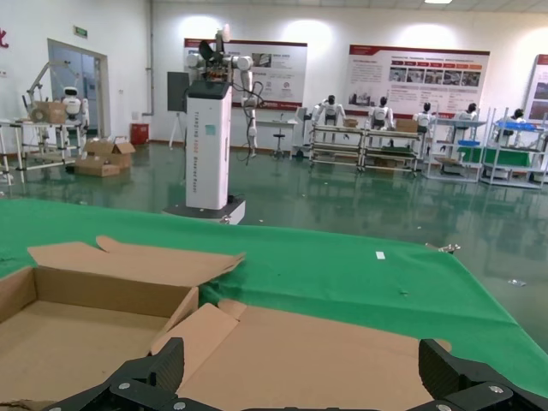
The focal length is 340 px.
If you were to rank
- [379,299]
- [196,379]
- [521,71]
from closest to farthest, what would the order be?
[196,379] < [379,299] < [521,71]

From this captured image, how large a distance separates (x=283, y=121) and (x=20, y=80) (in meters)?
4.26

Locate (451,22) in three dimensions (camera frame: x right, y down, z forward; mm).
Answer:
(3142, -3304, 5927)

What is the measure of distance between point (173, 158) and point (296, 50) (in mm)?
3076

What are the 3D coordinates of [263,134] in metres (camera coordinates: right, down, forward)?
(-0.253, -1.480, 6.768)

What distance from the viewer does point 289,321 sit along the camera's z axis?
47.3 centimetres

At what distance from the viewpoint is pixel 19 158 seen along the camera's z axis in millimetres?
4443

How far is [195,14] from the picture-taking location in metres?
6.45

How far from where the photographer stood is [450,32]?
19.501ft

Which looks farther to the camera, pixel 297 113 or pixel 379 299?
pixel 297 113

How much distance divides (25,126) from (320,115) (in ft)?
15.08

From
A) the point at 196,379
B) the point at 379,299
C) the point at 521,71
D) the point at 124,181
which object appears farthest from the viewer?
the point at 521,71

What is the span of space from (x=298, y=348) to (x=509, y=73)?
735.8 centimetres

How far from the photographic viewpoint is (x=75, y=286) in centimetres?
48.2

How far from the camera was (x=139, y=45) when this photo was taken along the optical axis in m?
6.63

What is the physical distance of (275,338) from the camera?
42.9 centimetres

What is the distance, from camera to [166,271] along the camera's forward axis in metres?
0.56

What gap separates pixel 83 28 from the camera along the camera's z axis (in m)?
5.57

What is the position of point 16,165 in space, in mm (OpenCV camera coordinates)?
(-3603, -581, 4609)

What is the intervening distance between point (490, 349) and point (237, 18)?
7107 mm

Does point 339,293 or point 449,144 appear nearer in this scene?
point 339,293

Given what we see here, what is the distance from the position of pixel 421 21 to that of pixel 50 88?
639.7 cm

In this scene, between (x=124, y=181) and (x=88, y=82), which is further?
(x=88, y=82)
